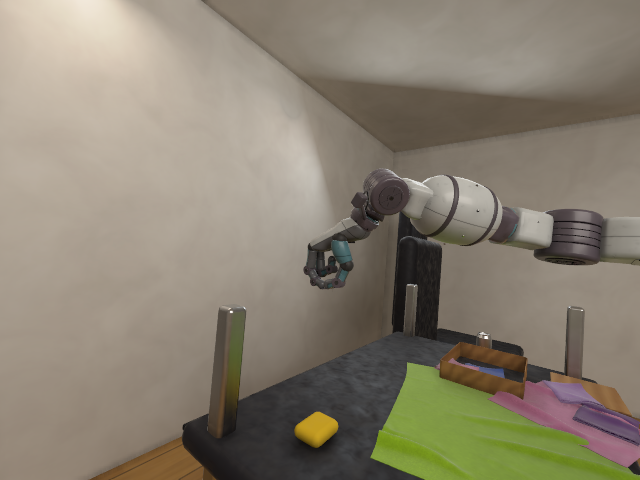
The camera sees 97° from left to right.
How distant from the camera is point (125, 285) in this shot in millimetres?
1495

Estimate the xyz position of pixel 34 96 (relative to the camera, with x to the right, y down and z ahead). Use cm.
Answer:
(-121.0, -60.8, 120.3)

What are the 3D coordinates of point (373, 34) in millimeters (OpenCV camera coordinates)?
(361, -1385, 1914)

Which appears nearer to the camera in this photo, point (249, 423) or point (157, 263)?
point (249, 423)

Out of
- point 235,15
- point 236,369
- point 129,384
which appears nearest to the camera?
point 236,369

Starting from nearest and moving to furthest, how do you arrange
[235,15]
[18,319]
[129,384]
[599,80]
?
[18,319]
[129,384]
[235,15]
[599,80]

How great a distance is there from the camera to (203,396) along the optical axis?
187.1 cm

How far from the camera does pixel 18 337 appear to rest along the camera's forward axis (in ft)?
3.918

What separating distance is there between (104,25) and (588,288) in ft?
13.537

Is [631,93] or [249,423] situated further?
[631,93]

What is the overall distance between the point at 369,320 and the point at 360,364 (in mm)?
2722

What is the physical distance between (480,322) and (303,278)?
7.054ft

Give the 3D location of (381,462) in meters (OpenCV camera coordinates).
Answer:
(0.121, 0.439, 0.560)

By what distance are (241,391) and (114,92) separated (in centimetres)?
203.9

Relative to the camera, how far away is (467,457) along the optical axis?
1.950 ft

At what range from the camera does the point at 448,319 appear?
3.435 m

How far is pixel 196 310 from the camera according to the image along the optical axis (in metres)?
1.810

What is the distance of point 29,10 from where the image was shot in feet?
3.878

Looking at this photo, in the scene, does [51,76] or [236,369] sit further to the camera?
[51,76]

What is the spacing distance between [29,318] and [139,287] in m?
0.428

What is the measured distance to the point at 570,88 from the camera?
2313 mm

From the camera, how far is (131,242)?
4.950 feet

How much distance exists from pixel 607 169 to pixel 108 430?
433.1cm
